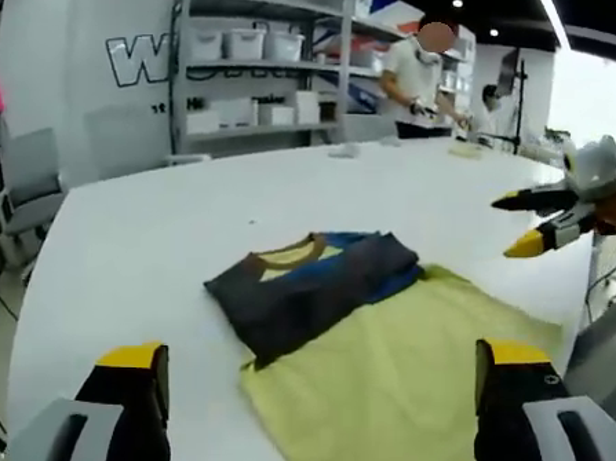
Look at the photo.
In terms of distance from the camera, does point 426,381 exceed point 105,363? Yes.
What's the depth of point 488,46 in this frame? 4192 mm, roughly.
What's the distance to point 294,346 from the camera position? Around 307 mm.
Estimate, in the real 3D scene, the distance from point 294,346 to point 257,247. Somewhere around 233 mm.
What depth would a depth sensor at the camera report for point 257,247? The camera is 505 mm from point 257,247.
